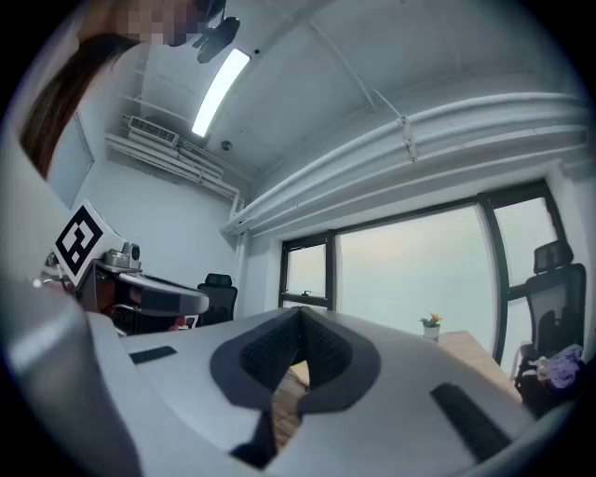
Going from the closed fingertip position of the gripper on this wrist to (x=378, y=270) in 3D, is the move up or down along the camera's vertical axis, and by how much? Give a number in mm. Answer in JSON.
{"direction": "down", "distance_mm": 297}

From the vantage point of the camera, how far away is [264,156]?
2.483 metres

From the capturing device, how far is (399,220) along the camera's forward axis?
4.198 ft

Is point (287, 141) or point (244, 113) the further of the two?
point (287, 141)

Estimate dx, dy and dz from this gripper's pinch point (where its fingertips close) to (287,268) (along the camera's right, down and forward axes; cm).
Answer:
(-18.2, 46.5, 216.6)

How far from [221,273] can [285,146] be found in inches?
104.78

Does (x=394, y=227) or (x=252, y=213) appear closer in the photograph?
(x=394, y=227)

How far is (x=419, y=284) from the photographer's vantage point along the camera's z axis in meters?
1.023

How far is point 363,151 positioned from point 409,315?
1.467m

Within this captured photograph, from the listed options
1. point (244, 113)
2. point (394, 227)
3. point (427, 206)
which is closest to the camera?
point (427, 206)

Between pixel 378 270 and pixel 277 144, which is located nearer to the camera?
pixel 378 270

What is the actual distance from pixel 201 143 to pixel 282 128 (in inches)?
64.14

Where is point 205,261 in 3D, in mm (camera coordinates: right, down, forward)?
(-1744, 448, 2326)

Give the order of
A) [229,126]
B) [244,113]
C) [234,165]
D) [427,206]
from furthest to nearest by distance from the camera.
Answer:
1. [234,165]
2. [229,126]
3. [244,113]
4. [427,206]

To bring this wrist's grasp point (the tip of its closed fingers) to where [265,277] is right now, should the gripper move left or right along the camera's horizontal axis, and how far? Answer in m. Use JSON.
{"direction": "left", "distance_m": 0.497}

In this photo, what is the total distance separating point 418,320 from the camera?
36.57 inches

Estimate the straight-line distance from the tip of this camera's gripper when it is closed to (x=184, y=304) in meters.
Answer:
0.108

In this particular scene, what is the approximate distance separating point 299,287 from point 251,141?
2.608 metres

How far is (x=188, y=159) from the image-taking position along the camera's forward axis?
1989mm

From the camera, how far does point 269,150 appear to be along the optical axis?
7.727 feet

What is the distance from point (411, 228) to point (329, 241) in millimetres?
956

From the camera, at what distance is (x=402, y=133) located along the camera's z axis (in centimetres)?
67.2

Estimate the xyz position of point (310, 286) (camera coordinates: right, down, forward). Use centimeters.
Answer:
(16.4, 68.5, 189.3)

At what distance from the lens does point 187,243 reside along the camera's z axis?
7.100 ft

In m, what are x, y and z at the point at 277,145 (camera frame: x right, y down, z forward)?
(-0.392, -1.655, 2.263)

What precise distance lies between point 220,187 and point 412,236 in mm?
3223

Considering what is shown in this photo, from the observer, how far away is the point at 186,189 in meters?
2.296
